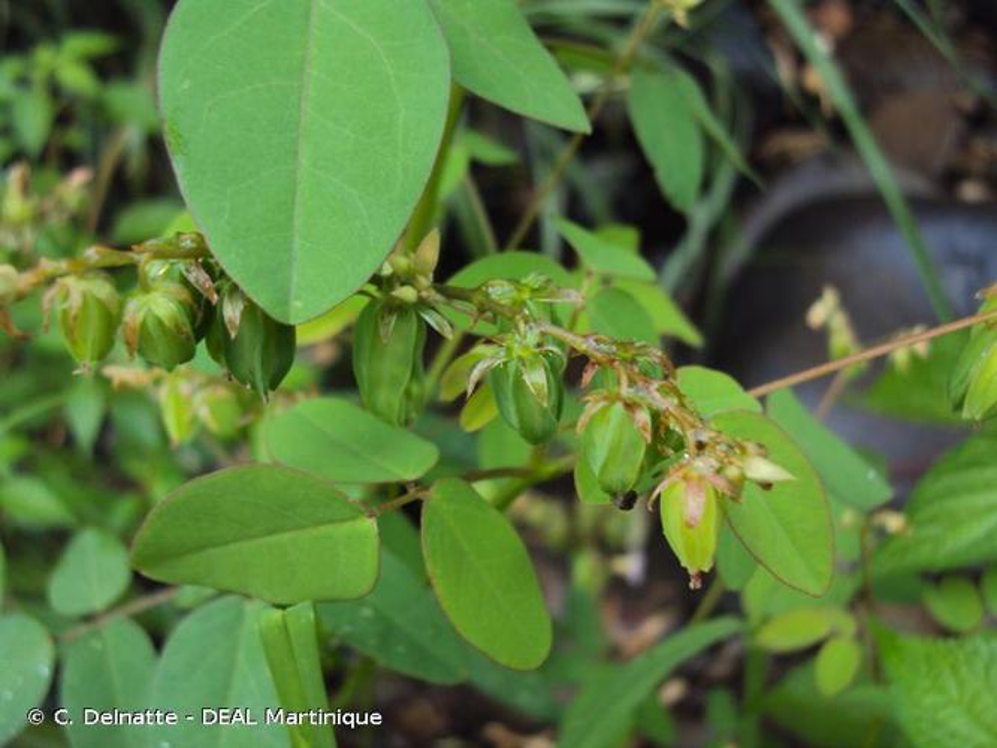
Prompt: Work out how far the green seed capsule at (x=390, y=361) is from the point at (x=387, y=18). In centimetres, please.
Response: roughly 2.6 centimetres

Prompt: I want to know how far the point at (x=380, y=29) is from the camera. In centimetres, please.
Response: roughly 12.4 centimetres

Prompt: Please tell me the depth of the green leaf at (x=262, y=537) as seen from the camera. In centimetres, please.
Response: roughly 13.2 centimetres

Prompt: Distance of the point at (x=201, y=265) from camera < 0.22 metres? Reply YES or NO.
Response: YES

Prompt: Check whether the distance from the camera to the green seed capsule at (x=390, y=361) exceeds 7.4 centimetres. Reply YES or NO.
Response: YES

